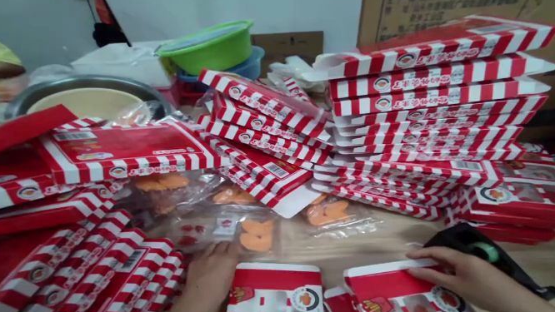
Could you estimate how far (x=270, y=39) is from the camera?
180.5 centimetres

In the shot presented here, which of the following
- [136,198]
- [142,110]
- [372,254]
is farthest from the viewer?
[142,110]

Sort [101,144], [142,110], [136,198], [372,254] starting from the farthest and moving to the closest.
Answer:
[142,110] > [136,198] > [372,254] > [101,144]

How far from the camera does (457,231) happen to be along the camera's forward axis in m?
0.366

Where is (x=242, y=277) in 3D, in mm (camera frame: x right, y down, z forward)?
(-52, 244, 366)

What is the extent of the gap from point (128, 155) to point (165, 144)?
0.201 ft

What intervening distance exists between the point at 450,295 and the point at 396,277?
63mm

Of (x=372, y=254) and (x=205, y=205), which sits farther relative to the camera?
(x=205, y=205)

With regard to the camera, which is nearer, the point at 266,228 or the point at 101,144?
the point at 101,144

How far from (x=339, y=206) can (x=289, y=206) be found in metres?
0.107

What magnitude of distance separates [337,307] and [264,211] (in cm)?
22.3

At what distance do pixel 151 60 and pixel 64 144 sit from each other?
63.1cm

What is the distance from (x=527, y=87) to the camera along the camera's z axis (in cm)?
30.3

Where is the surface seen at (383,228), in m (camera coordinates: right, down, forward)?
(0.191, 0.175, 0.446)

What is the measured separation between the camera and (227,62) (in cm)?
84.0

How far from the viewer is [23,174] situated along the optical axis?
1.065 ft

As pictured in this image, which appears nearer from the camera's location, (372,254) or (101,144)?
(101,144)

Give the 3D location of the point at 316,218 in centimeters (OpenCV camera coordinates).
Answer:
(7.2, 15.5, 46.1)

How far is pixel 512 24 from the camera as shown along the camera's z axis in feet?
0.936

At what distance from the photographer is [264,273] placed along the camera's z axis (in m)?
0.371

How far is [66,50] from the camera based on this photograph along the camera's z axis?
179.9cm

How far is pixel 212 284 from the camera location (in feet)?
1.006

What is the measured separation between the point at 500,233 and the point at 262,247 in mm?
397
